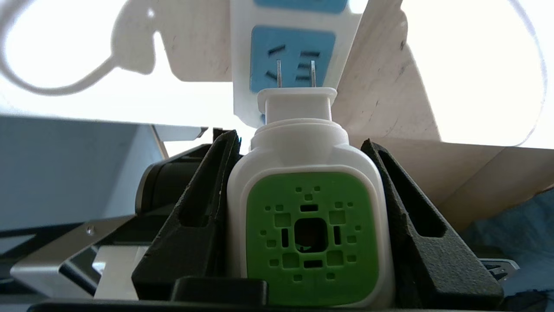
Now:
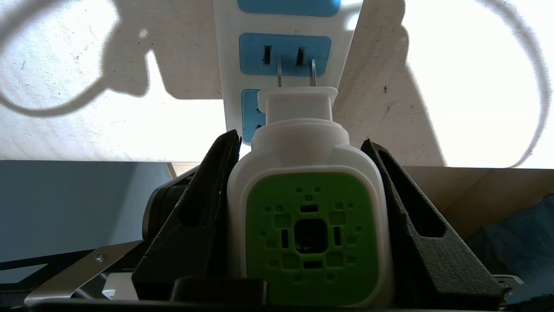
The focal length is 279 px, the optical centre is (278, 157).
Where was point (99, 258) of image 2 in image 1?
[90, 231]
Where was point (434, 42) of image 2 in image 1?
out of view
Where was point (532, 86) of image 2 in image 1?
out of view
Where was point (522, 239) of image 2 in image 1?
[511, 235]
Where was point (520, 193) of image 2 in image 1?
[511, 190]
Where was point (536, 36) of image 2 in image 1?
out of view
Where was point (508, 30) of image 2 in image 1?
out of view
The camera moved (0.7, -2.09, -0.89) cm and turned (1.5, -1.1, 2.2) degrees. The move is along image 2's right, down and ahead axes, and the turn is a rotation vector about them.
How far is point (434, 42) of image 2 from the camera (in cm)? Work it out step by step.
In image 1: out of view, so can't triangulate
Depth by eye: about 13.5 cm
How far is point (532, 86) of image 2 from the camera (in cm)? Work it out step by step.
In image 1: out of view, so can't triangulate
Depth by eye: about 15.6 cm
